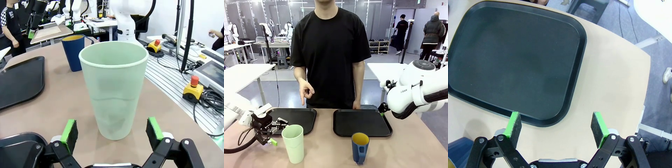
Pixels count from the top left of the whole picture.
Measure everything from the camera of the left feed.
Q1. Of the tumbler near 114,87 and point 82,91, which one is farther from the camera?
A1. point 82,91

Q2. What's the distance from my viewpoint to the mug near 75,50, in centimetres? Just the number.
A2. 38.6

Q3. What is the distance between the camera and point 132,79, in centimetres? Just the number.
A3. 13.6

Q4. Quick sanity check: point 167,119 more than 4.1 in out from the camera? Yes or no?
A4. Yes

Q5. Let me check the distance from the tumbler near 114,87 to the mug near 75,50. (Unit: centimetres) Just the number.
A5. 29.8

